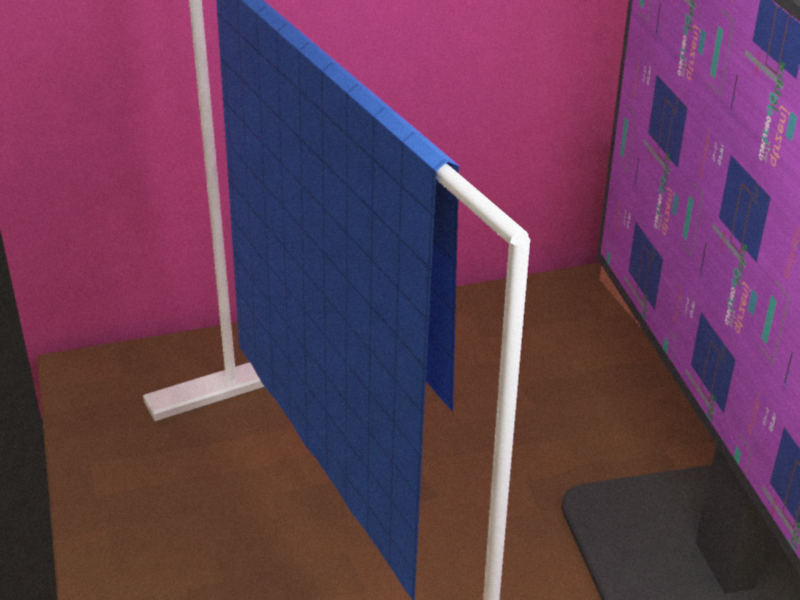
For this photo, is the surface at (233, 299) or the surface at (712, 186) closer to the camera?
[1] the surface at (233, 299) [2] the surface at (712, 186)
2
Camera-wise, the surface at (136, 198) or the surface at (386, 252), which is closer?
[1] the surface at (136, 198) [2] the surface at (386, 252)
2
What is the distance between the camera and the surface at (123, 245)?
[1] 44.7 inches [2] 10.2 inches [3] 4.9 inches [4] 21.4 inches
1
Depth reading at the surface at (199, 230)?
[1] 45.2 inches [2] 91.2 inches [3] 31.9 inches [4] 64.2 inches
1
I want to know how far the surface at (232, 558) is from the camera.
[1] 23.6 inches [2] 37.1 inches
2
